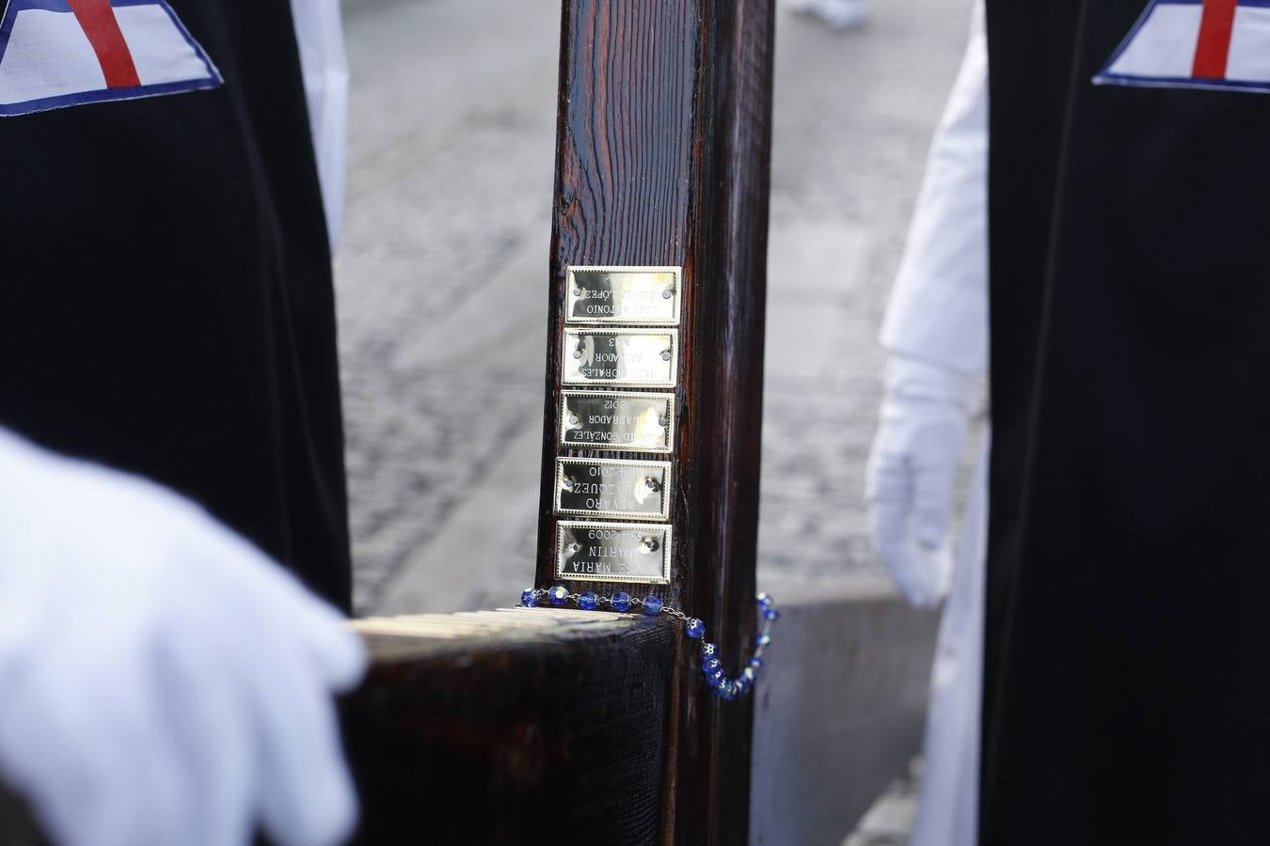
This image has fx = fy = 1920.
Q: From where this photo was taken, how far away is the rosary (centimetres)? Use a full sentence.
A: Seen from the camera, the rosary lies at a depth of 98.1 centimeters.
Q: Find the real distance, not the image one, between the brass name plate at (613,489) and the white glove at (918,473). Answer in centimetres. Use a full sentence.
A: Measured point to point, the brass name plate at (613,489) and the white glove at (918,473) are 49.9 centimeters apart.
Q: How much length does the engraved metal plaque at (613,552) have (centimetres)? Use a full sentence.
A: Based on the photo, the length of the engraved metal plaque at (613,552) is estimated at 5.9 centimeters.
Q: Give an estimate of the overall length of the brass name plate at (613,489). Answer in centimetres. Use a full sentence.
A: Along its longest axis, the brass name plate at (613,489) measures 5.9 centimeters.
